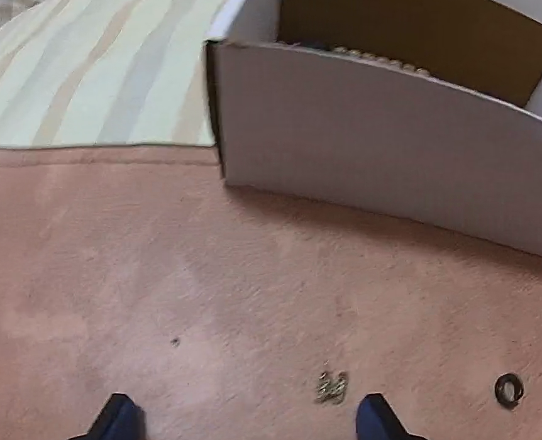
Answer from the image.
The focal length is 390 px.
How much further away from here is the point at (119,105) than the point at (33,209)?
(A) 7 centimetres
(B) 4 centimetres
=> (B) 4 centimetres
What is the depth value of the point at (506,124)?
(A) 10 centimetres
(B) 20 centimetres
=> (A) 10 centimetres
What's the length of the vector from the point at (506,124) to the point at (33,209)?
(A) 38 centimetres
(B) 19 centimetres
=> (B) 19 centimetres
